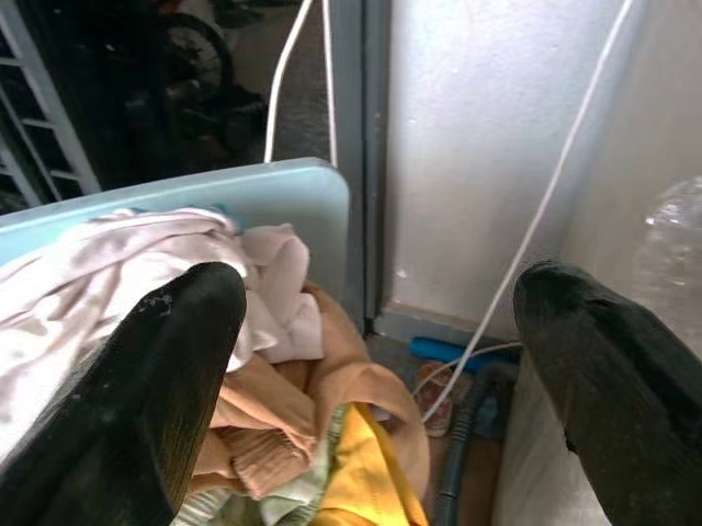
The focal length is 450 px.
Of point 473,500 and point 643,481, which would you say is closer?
point 643,481

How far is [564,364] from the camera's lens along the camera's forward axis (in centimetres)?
8.2

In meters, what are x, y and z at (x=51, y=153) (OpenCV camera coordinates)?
(-0.751, -0.256, 1.083)

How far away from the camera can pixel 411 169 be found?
81.2 cm

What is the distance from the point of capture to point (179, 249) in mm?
253

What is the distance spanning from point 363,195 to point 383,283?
237 mm

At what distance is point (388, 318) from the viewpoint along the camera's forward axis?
101.2 cm

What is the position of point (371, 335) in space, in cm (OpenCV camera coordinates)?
(3.6, 18.5, 106.0)

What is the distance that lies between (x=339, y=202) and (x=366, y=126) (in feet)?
1.12

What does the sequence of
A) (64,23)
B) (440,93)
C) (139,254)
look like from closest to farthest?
(139,254), (440,93), (64,23)

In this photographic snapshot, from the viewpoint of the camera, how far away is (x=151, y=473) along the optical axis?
2.43 inches

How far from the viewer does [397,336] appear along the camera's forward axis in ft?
3.41

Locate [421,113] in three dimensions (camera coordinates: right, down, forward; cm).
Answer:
(11.1, -24.5, 75.0)

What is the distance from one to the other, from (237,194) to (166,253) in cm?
16.7

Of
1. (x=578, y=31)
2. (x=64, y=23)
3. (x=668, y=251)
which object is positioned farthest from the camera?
(x=64, y=23)

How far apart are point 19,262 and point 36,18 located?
93.9 centimetres

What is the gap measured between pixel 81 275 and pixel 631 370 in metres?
0.25

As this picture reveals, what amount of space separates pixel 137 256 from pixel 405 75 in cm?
59.6

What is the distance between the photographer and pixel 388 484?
24.8 cm

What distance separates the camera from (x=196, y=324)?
7.7 cm

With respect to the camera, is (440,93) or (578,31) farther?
(440,93)

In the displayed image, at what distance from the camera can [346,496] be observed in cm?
24.8

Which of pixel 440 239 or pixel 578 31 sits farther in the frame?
pixel 440 239
